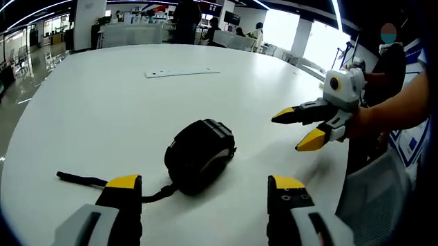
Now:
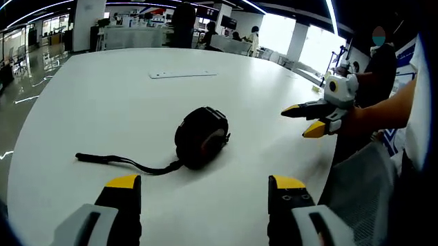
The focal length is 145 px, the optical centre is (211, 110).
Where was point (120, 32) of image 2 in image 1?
[120, 30]
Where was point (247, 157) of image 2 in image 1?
[256, 174]
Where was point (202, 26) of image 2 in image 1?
[205, 22]
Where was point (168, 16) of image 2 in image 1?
[170, 12]
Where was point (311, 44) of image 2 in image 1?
[316, 40]
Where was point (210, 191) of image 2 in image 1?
[211, 220]
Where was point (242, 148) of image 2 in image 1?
[250, 163]
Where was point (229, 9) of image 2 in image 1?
[232, 5]
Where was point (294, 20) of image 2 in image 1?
[298, 16]
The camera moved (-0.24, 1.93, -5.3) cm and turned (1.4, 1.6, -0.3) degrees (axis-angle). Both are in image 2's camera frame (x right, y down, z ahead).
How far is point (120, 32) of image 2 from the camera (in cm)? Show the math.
Same point in image 1: (120, 30)
Lens distortion: too large to triangulate
Depth by eye ~ 79.4 cm
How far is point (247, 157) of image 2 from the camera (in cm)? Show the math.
Same point in image 1: (256, 174)
Lens distortion: too large to triangulate
Depth by eye ~ 26.2 cm
